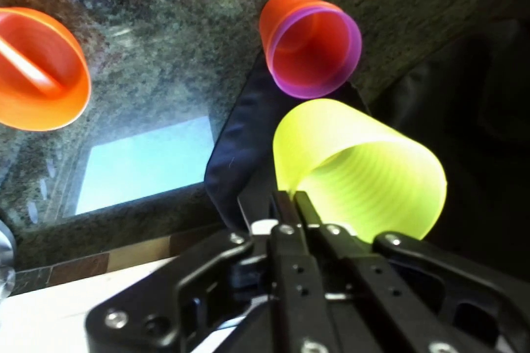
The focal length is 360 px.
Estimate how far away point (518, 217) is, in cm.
42.0
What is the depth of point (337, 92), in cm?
41.9
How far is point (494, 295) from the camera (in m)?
0.094
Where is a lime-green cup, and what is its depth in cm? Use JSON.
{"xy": [368, 174], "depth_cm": 21.9}
